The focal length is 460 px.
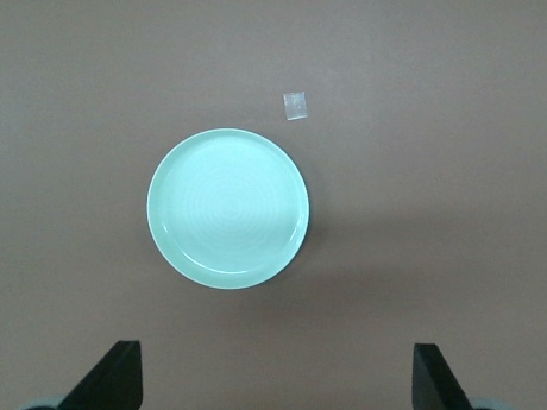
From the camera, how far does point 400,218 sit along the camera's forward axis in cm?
52.8

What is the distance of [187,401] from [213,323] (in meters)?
0.104

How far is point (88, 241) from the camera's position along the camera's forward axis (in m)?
0.566

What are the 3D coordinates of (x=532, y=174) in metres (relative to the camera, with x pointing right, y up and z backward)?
(0.298, 0.035, -0.507)

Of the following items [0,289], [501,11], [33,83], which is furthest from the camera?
[0,289]

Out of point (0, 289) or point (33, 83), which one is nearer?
point (33, 83)

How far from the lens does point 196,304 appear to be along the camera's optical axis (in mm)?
565

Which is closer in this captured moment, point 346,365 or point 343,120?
point 343,120

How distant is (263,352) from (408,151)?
0.294 m

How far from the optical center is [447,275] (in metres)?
0.532

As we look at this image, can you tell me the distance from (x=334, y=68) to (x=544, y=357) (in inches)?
16.64

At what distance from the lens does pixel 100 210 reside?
55.9cm

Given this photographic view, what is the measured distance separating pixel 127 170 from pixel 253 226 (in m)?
0.161

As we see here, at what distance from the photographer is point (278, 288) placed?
21.77 inches

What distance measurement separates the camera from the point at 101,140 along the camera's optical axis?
0.548 metres

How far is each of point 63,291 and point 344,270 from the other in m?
0.337

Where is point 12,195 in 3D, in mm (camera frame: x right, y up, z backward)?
(-308, 12, -566)

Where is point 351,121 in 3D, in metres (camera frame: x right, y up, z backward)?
(0.089, 0.095, -0.518)

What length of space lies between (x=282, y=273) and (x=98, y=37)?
1.135ft

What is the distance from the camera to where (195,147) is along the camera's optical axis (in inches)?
20.95

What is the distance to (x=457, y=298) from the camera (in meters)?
0.535

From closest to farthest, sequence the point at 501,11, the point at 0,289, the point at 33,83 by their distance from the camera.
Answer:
the point at 501,11, the point at 33,83, the point at 0,289
